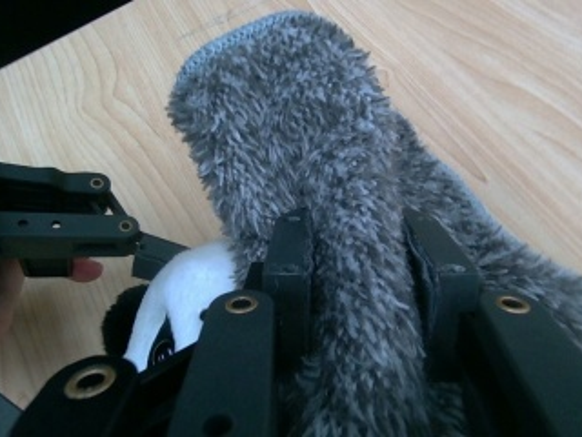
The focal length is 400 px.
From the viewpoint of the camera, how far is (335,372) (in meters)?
0.07

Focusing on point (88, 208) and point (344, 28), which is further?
point (344, 28)

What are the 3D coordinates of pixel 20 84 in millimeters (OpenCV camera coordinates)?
(-214, -107, 330)

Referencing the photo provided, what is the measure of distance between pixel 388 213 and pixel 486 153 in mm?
175

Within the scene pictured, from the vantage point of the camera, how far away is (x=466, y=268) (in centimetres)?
7.3

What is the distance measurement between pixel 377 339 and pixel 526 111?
0.743ft

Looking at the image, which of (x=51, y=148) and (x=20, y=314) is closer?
(x=20, y=314)

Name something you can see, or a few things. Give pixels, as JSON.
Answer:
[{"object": "grey furry cloth", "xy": [301, 137]}]

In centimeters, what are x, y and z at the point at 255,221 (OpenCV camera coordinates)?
(-0.9, 0.1, 10.3)

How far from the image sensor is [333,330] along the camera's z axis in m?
0.08

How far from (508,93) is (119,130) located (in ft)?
0.87

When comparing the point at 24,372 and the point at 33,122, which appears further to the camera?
the point at 33,122

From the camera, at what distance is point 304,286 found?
0.248 feet

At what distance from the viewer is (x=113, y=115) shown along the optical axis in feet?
0.98

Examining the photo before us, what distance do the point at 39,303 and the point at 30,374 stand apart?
4.0cm

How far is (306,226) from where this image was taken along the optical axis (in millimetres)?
92

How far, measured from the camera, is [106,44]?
0.33 meters

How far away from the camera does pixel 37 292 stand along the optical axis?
25.1cm
